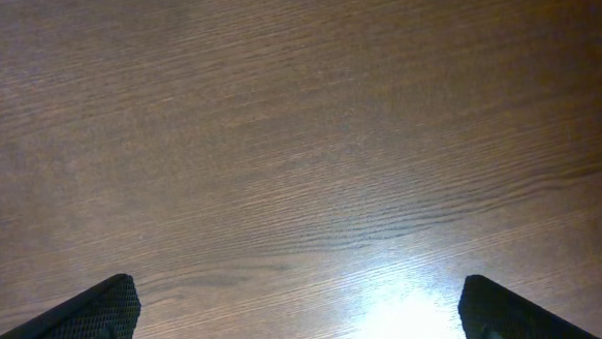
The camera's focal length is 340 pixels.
* **the point at (415, 255) depth value:** 310 millimeters
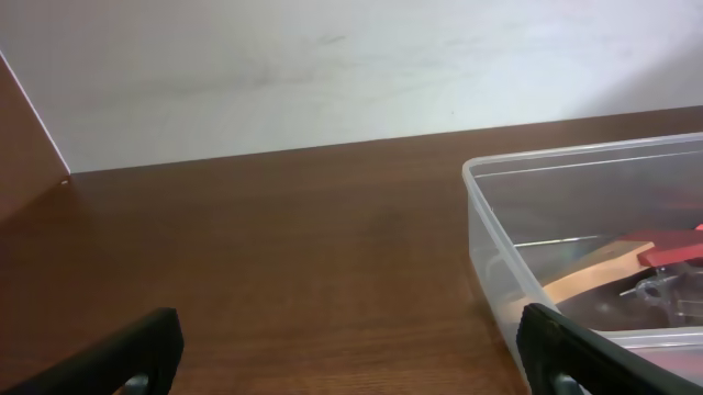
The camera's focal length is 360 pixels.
* **the point at (626, 288) depth value:** 276 millimeters
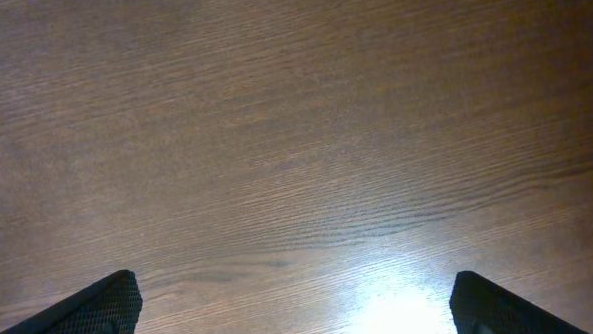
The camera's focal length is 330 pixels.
* **the point at (278, 62) depth value:** 285 millimeters
